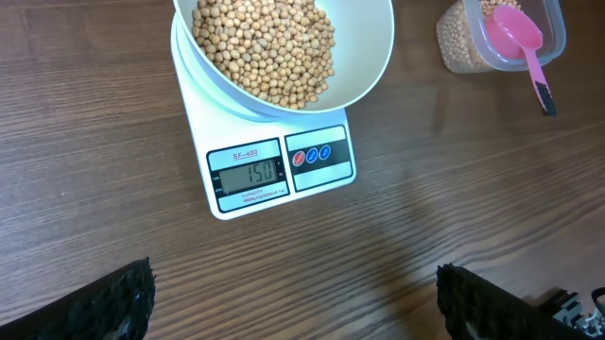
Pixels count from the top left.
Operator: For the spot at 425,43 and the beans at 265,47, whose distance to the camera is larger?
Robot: Comparing the spot at 425,43 with the beans at 265,47, the object at greater depth is the spot at 425,43.
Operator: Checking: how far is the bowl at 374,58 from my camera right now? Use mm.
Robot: The estimated depth of the bowl at 374,58 from the camera is 253 mm.
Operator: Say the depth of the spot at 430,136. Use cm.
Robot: Measured from the camera, the spot at 430,136 is 38.7 cm away.
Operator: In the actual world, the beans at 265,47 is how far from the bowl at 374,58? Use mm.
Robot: The vector from the beans at 265,47 to the bowl at 374,58 has a length of 90 mm.
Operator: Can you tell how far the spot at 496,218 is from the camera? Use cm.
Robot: Along the camera's viewing axis, the spot at 496,218 is 41.9 cm out.
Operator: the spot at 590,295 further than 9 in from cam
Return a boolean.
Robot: True
